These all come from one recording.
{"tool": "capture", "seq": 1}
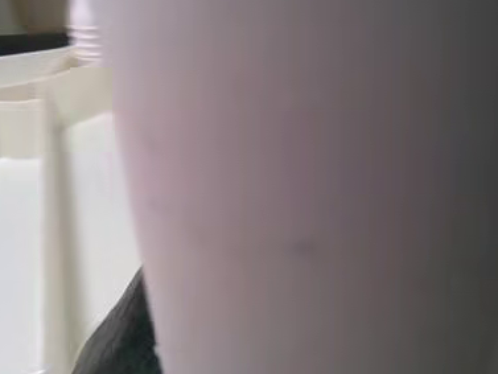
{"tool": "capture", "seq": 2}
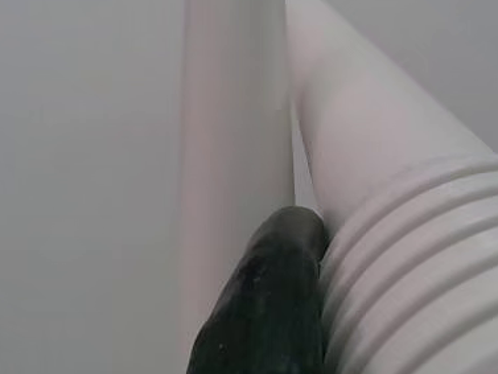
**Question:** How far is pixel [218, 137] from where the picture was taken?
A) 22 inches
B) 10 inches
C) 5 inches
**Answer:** C)

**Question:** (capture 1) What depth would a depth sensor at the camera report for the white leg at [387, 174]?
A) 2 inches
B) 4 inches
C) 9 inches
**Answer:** A)

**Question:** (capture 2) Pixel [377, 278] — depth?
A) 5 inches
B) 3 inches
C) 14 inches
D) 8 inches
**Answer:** B)

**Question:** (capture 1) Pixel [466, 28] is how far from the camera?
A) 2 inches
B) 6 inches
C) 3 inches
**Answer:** A)

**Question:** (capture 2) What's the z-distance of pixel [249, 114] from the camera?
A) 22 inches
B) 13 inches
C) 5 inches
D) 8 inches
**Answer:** C)

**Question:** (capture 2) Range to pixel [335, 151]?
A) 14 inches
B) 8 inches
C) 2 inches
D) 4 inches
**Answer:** D)

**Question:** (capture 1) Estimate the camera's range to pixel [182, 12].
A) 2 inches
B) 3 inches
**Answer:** B)

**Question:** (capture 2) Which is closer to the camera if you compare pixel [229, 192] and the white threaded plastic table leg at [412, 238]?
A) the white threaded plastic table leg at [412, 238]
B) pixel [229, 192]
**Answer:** A)

